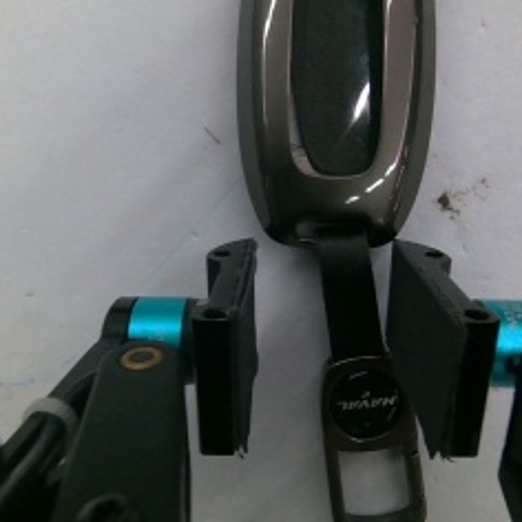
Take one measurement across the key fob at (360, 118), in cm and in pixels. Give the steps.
True size ≈ 4.1 cm
Opposite edges: (239, 118), (430, 118)
Size in pixels = 430 - 239 = 191 px
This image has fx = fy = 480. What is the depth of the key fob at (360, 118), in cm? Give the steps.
Distance from the camera = focal length · true size / size in pixels = 480 · 4.1 / 191 = 10.3 cm
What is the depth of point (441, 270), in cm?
8.2
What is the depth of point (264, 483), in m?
0.117
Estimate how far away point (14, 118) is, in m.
0.120
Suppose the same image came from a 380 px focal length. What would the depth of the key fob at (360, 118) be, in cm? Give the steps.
Distance from the camera = focal length · true size / size in pixels = 380 · 4.1 / 191 = 8.2 cm
